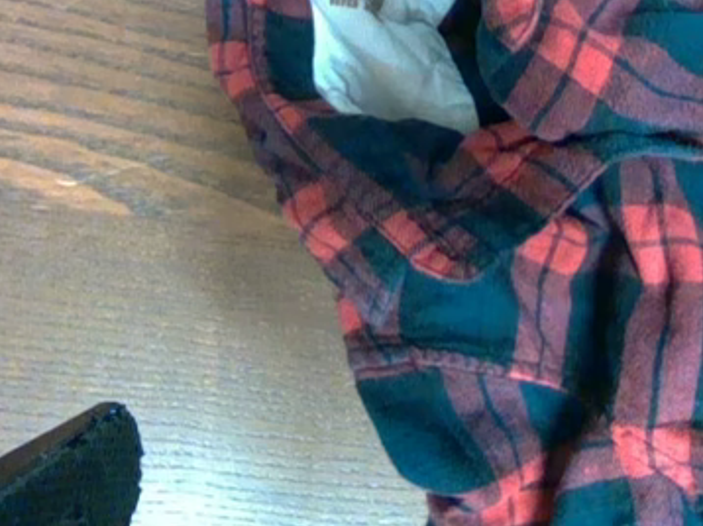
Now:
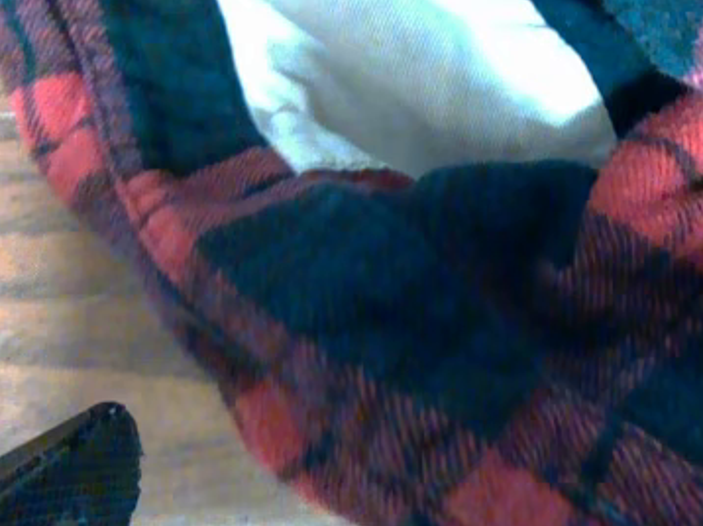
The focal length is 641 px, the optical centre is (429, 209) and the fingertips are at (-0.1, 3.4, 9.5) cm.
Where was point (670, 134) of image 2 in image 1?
[496, 129]
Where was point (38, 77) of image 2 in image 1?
[228, 40]
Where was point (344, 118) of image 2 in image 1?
[360, 100]
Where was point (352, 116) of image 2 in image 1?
[364, 99]
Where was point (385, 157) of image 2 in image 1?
[379, 119]
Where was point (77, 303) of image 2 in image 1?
[204, 152]
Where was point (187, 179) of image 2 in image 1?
[292, 101]
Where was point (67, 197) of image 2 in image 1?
[233, 96]
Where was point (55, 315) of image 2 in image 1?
[191, 154]
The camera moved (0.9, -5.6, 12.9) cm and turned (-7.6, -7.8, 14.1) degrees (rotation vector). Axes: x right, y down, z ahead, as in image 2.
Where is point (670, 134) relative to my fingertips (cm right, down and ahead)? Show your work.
Match in image 1: (496, 129)
Lens distortion: small
Corrected for the turn = (496, 129) rotated by (7.6, 7.8, -14.1) degrees = (555, 13)
Shift in y = 13 - 134 = -121 px
Pixels from centre = 13 - 209 = -196 px
Depth = (focal length * move down - pixels from centre * move ahead) / shift = (641 * (-5.6) - (-196) * 12.9) / (-121) = (-3589.6 - (-2528.4)) / (-121) = -1061.2 / (-121) = 8.8 cm
Right of the camera = (x - centre x) * depth / focal length = (670 - 429) * 8.8 / 641 = 3.3 cm
Down from the camera = (y - centre y) * depth / focal length = (134 - 209) * 8.8 / 641 = -1.0 cm
Offset = (right, down, depth) - fingertips = (3.3, -1.0, 8.8) - (-0.1, 3.4, 9.5) = (3.4, -4.4, -0.7) cm
If I closed now, would that point be between the fingertips? no
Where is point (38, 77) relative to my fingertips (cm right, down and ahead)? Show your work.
Match in image 1: (228, 40)
Lens distortion: small
Corrected for the turn = (228, 40) rotated by (7.6, 7.8, -14.1) degrees = (269, -1)
Shift in x = 269 - 38 = 231 px
Pixels from centre = 269 - 429 = -160 px
Depth = (focal length * move right - pixels from centre * move ahead) / shift = (641 * 0.9 - (-160) * 12.9) / 231 = (576.9 - (-2064)) / 231 = 2640.9 / 231 = 11.4 cm
Right of the camera = (x - centre x) * depth / focal length = (38 - 429) * 11.4 / 641 = -7.0 cm
Down from the camera = (y - centre y) * depth / focal length = (77 - 209) * 11.4 / 641 = -2.3 cm
Offset = (right, down, depth) - fingertips = (-7.0, -2.3, 11.4) - (-0.1, 3.4, 9.5) = (-6.9, -5.7, 1.9) cm
If I closed now, would that point be between the fingertips? no
